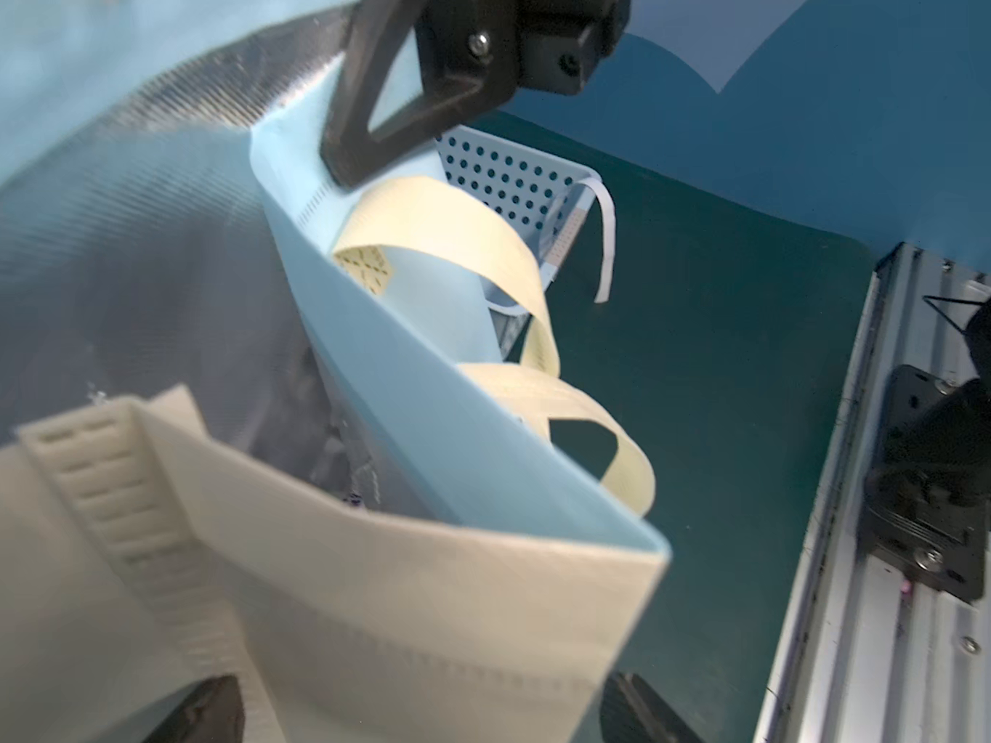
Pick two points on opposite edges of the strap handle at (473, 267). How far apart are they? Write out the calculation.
Physical size ≈ 7.0 cm
Endpoints: (357, 203), (547, 308)
Size in pixels = √((547 − 357)² + (308 − 203)²) = 217 px
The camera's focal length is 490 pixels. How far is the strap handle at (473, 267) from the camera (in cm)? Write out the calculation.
Distance from the camera = focal length × physical size / size in pixels = 490 × 7.0 / 217 = 15.8 cm
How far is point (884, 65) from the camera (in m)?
0.471
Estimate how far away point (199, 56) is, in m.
0.104
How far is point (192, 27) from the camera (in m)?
0.099
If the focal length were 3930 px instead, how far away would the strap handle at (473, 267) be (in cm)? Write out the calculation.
Distance from the camera = focal length × physical size / size in pixels = 3930 × 7.0 / 217 = 126.8 cm
